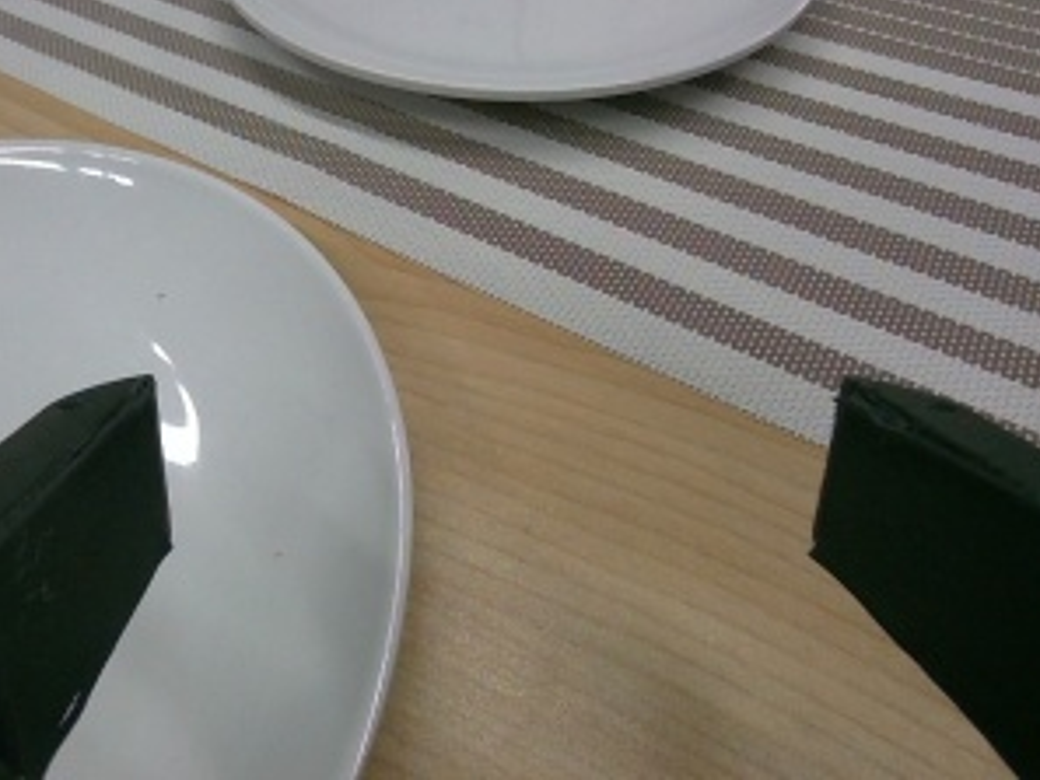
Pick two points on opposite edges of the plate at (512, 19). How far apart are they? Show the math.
Physical size ≈ 15.6 cm
Edges: (246, 20), (793, 20)
Size in the image = 793 − 246 = 547 px
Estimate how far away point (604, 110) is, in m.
0.222
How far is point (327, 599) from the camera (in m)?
0.121
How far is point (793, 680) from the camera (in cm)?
12.7
